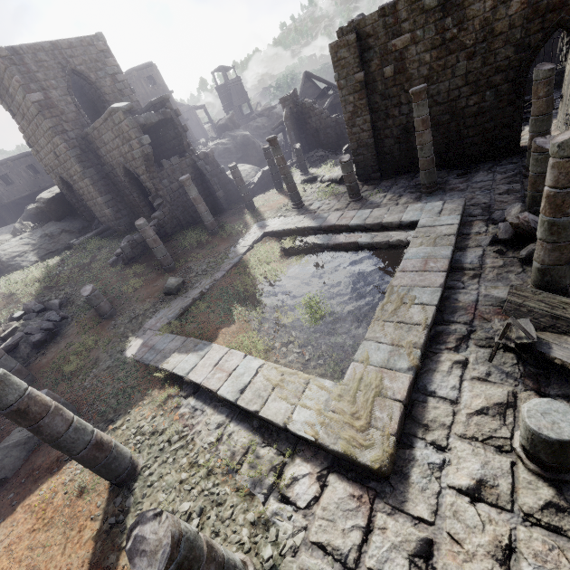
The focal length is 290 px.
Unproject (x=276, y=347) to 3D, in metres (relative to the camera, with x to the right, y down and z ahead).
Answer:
(-0.24, 1.78, 8.22)

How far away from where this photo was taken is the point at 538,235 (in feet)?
17.9

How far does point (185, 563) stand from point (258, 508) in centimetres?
205

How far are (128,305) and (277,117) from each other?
4327 centimetres

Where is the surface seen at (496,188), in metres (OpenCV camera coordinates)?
(7.71, -3.52, 10.57)

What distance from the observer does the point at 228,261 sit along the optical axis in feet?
44.6

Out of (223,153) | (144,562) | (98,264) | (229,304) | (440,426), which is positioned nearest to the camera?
(144,562)

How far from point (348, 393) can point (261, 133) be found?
4851 cm

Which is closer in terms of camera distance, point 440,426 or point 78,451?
point 440,426

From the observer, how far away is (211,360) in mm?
7925

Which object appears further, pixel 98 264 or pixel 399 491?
pixel 98 264

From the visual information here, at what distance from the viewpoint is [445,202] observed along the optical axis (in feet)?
34.6

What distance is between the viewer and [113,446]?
5906 millimetres

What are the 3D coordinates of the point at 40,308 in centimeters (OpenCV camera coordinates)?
(-1105, 104, 1305)

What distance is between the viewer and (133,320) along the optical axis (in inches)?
461

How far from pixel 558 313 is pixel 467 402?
7.90 feet

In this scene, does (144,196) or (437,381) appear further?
(144,196)

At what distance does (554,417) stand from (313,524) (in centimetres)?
369

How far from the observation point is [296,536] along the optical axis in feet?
14.6

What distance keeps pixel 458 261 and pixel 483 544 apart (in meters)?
6.38

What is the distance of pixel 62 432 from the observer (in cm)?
513

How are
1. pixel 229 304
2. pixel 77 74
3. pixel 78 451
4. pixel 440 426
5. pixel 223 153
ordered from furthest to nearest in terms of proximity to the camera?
1. pixel 223 153
2. pixel 77 74
3. pixel 229 304
4. pixel 78 451
5. pixel 440 426

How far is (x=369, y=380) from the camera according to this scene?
5748 mm
